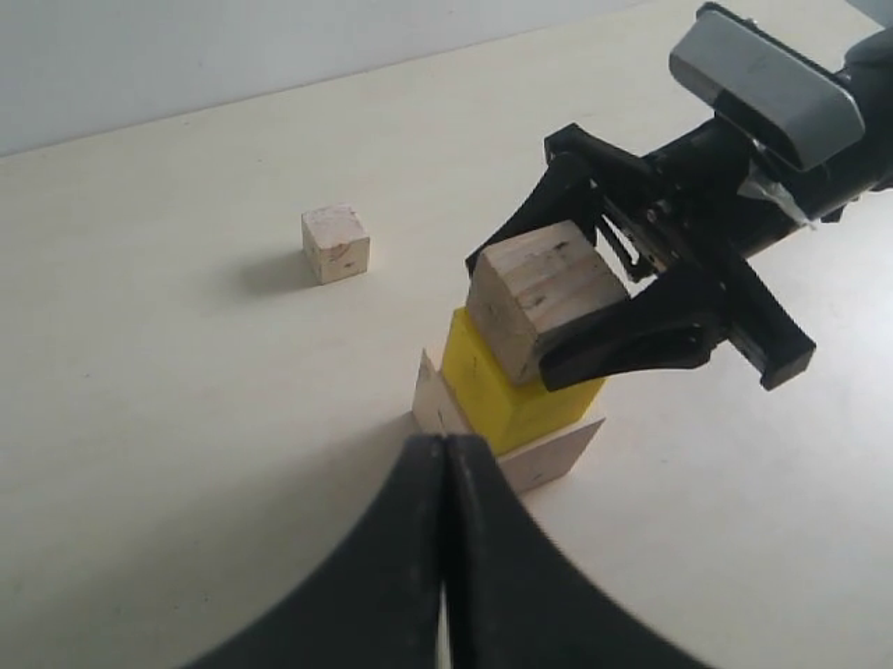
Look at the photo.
<question>Moving the center of a region of interest from the yellow cube @ (509, 414) over to the small wood cube @ (336, 240), is the horizontal move to the left or right?</question>
<answer>left</answer>
<question>If someone at the camera is told to take the leftmost of the two, which do they pick, the small wood cube @ (336, 240) or the tiny wood cube @ (537, 279)?</question>
<answer>the small wood cube</answer>
<question>If objects in the photo were listed from top to bottom, which of the tiny wood cube @ (537, 279) or the yellow cube @ (509, 414) would come earlier?</question>
<answer>the tiny wood cube</answer>
<question>Suppose you list the objects from nearest to farthest relative to the camera. Is the small wood cube @ (336, 240) listed earlier than the yellow cube @ (509, 414)?</question>
<answer>no</answer>
<question>Adding atmospheric haze in post, where far objects fade toward gray, which of the yellow cube @ (509, 414) or the small wood cube @ (336, 240) would keep more of its original color?</question>
<answer>the yellow cube</answer>
